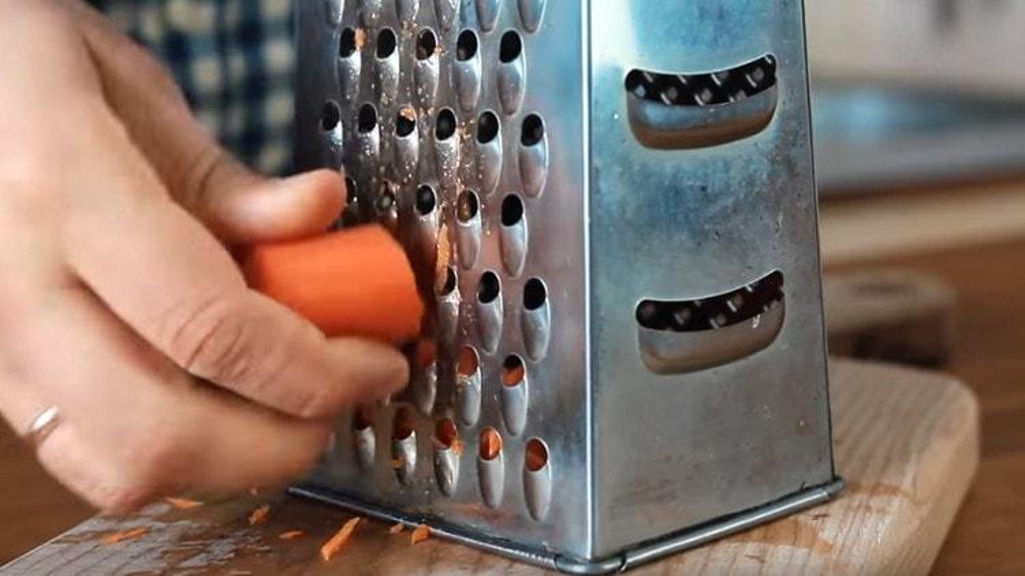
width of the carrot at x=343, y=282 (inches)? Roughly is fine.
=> Roughly 1 inch.
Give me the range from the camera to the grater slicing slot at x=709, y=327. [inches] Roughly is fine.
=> The camera is 21 inches from the grater slicing slot at x=709, y=327.
